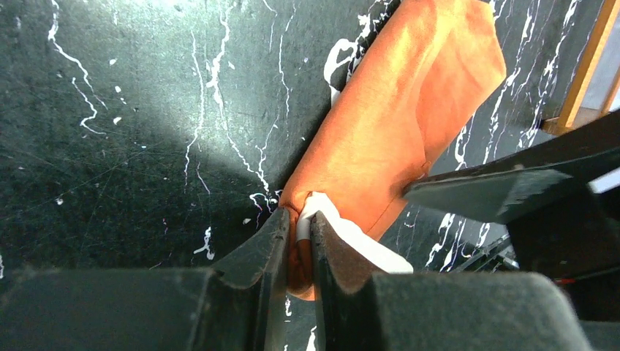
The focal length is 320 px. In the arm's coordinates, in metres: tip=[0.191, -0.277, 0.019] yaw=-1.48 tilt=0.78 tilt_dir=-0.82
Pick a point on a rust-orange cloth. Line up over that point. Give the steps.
Rust-orange cloth: pixel (431, 69)
Spot straight below the gripper: (299, 216)
Gap right in the picture ≈ 0.086 m
Gap up in the picture ≈ 0.061 m
Picture right, in the arm's axes = (cos(yaw), sin(yaw)) = (cos(-1.48), sin(-1.48)) = (0.091, -0.996)
Picture up, in the arm's axes = (-sin(yaw), cos(yaw)) = (0.996, 0.091)
Move = gap right × picture right + gap up × picture up = 0.086 × (0.091, -0.996) + 0.061 × (0.996, 0.091) = (0.069, -0.080) m
New position = tip + move = (0.191, -0.277) + (0.069, -0.080) = (0.260, -0.357) m
Length of the move = √(0.069² + (-0.080)²) = 0.106 m
Lined up to begin with (within 0.02 m)? 0.106 ≥ 0.02, so no
